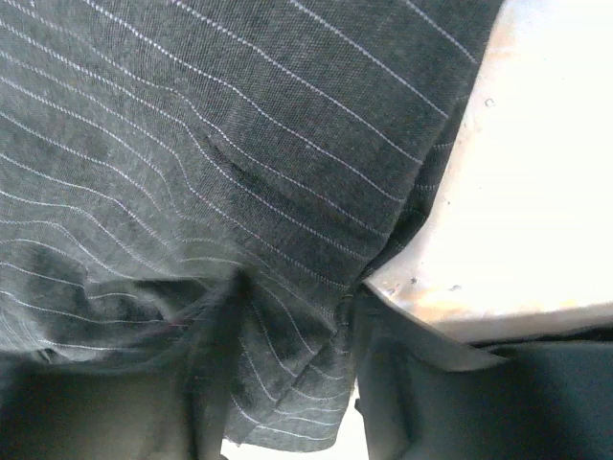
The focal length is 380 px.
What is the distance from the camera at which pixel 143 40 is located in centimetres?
9.8

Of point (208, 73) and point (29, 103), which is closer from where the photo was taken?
point (208, 73)

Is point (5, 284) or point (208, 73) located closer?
point (208, 73)

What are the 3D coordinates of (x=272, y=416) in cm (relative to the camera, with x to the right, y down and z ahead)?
(-1.4, 7.4, 15.1)

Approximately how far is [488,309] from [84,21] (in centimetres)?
16.0

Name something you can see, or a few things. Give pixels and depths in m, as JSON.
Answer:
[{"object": "pinstriped garment", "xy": [192, 145], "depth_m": 0.111}]

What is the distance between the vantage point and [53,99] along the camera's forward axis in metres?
0.121

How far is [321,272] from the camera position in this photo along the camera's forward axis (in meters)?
0.120

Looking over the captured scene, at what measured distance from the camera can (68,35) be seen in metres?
0.106

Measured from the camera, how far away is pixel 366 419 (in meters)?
0.113

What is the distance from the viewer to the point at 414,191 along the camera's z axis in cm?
11.9

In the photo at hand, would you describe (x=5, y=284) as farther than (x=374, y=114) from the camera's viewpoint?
Yes

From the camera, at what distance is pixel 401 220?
0.123 m

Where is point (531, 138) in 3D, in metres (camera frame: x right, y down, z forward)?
(0.067, -0.028, 0.111)

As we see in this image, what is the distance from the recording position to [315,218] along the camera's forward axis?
0.369 ft

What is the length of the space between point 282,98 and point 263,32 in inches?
0.61

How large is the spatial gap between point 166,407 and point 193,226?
70mm
